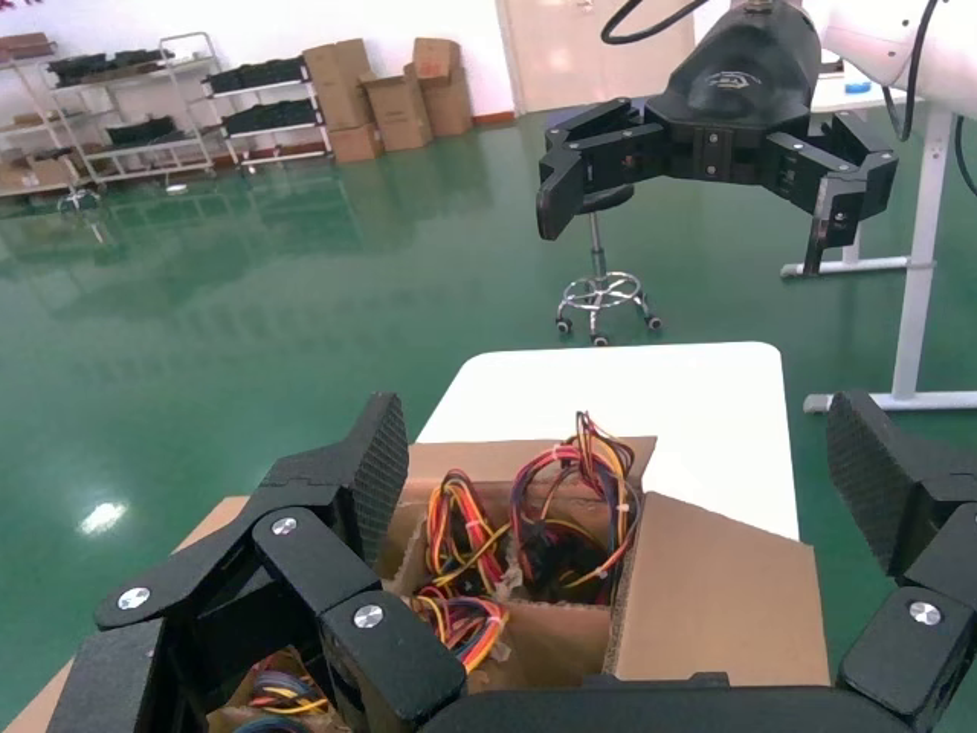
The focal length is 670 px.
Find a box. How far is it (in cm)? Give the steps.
Pixel: (397, 106)
Edges: (374, 116), (422, 100)
Size in the image = sqrt((422 - 374)^2 + (116 - 100)^2) = 51 px
Physical size ≈ 38.7 cm
Distance from the camera = focal length * physical size / size in the image = 670 * 38.7 / 51 = 508.4 cm
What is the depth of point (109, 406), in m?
2.570
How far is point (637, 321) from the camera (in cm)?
245.7
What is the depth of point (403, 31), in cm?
498.5
